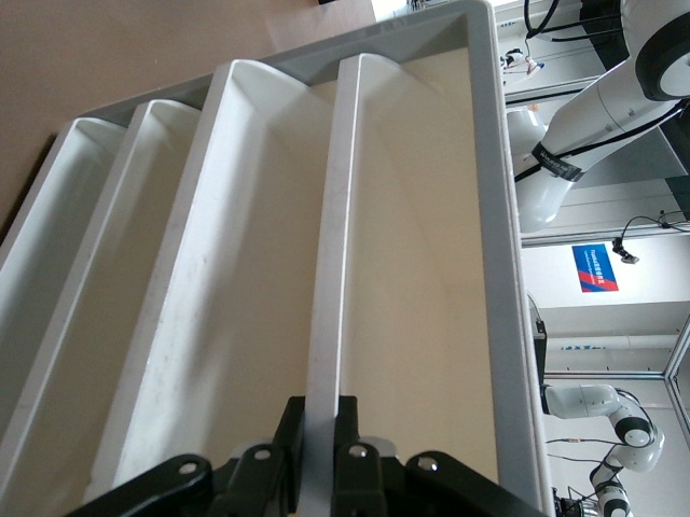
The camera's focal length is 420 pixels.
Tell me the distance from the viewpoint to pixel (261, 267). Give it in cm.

21.3cm

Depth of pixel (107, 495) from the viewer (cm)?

9.9cm

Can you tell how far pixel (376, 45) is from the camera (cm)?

21.6cm

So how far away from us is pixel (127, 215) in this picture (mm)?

229mm

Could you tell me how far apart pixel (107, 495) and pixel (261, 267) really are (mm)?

126mm

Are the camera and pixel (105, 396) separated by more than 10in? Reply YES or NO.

NO

